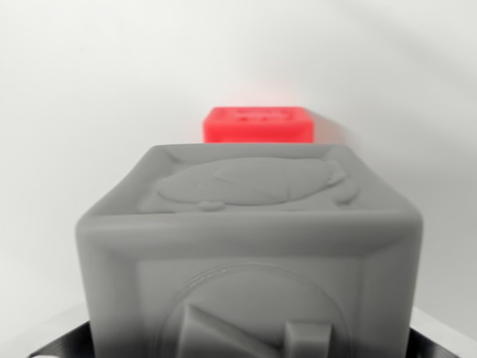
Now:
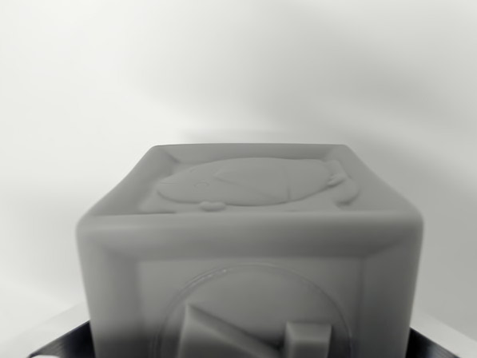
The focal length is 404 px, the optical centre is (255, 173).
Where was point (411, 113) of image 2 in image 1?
out of view
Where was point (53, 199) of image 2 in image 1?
out of view
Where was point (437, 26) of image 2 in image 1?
out of view
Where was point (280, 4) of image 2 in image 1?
out of view
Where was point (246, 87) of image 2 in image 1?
out of view
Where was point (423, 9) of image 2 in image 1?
out of view
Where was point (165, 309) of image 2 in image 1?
moved
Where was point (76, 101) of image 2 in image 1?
out of view
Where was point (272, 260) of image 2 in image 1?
moved
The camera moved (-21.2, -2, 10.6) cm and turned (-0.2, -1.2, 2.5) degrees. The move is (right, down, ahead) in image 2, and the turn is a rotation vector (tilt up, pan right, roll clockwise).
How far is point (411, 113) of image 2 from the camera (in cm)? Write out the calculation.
Same point in image 1: out of view, so can't triangulate
Estimated depth ≈ 13.7 cm
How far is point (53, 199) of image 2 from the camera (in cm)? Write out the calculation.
Same point in image 1: out of view, so can't triangulate
Estimated depth ≈ 14.6 cm
